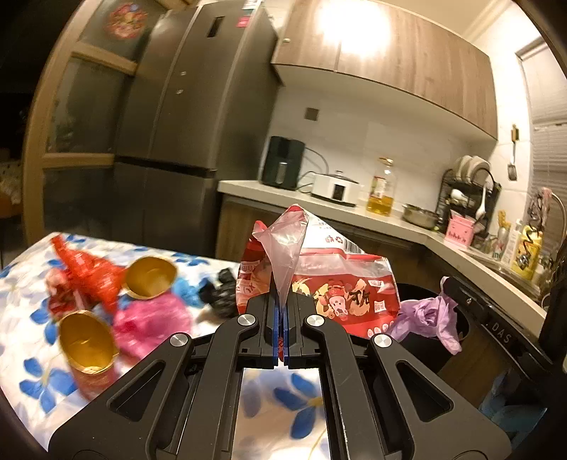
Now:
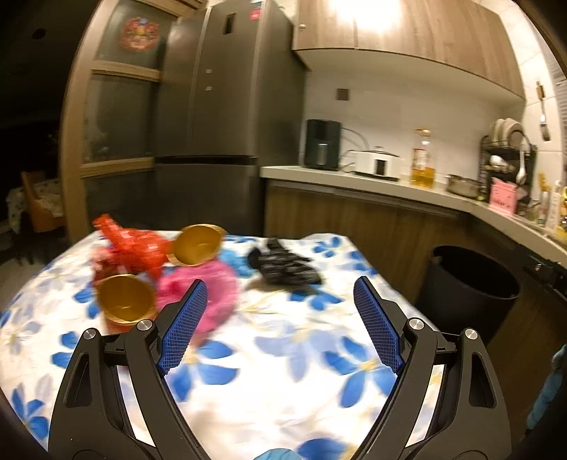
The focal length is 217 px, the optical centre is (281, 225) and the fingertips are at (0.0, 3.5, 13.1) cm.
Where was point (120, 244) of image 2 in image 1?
[75, 270]
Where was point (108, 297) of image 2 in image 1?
[68, 335]
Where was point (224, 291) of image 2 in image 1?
[178, 327]
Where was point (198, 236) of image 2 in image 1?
[150, 264]
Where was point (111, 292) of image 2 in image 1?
[70, 329]
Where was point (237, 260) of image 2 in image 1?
[189, 290]
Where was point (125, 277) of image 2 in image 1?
[83, 315]
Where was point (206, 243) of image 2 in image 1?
[158, 268]
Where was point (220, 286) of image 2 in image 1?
[174, 323]
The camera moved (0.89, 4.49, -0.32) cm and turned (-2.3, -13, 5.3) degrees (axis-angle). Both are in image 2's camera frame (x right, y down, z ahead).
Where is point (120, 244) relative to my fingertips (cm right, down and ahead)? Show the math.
Match in image 1: (75, 270)
Lens distortion: too large to triangulate
Estimated depth ≈ 23.4 cm
Right of the camera ≈ -21.9 cm
Down from the camera ≈ 2.6 cm
From the fingertips = (right, down, depth) - fingertips = (-21.9, 2.6, 23.4) - (0.0, 3.5, 13.1) = (-21.9, -0.9, 10.3) cm
Between the fingers? no
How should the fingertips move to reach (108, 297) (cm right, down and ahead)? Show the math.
Match in image 1: (68, 335)
Lens distortion: too large to triangulate
Estimated depth ≈ 15.7 cm
Right of the camera ≈ -17.4 cm
Down from the camera ≈ 7.3 cm
From the fingertips = (right, down, depth) - fingertips = (-17.4, 7.3, 15.7) - (0.0, 3.5, 13.1) = (-17.4, 3.8, 2.6) cm
Between the fingers? no
